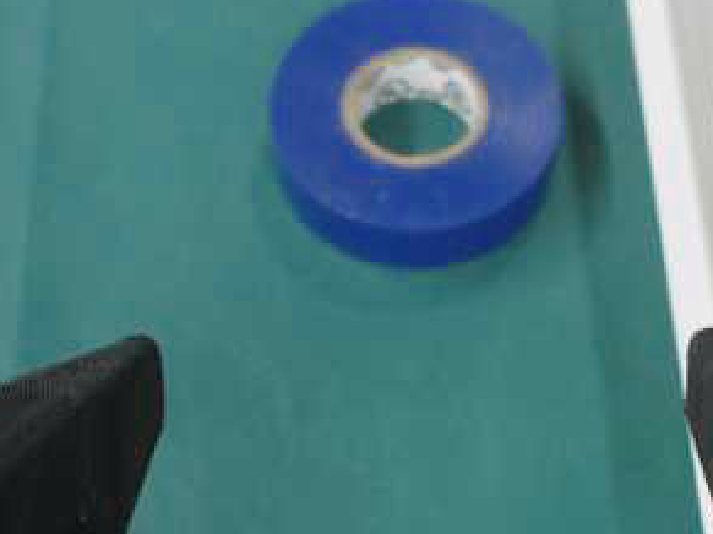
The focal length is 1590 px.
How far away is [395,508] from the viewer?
1.173 ft

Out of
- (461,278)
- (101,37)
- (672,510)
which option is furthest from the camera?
(101,37)

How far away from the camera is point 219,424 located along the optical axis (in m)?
0.369

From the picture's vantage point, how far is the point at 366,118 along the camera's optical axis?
0.410 meters

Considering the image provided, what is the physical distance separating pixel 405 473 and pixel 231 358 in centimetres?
5.0

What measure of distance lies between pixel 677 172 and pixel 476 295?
60 mm

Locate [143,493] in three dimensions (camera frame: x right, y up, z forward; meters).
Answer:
(-0.048, -0.051, 0.361)

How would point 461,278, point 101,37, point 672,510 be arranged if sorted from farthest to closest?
point 101,37, point 461,278, point 672,510

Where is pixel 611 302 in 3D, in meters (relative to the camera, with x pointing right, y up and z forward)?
(0.061, -0.009, 0.382)

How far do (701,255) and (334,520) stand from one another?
10.0cm

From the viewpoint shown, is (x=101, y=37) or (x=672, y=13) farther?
(x=101, y=37)

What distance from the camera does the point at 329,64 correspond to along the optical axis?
399 millimetres

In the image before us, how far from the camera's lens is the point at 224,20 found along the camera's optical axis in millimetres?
427

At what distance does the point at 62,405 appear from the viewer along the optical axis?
129 millimetres

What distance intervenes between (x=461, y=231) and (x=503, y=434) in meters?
0.049

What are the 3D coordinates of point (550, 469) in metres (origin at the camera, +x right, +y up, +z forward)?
(0.044, -0.046, 0.361)

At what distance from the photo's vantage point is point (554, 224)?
0.393 meters

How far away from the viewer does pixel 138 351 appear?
150mm

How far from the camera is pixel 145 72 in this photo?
0.419m

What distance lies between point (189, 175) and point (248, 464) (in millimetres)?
80

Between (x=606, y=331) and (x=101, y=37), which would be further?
(x=101, y=37)

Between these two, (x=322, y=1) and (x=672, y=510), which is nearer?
(x=672, y=510)

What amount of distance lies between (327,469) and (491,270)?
0.213 ft
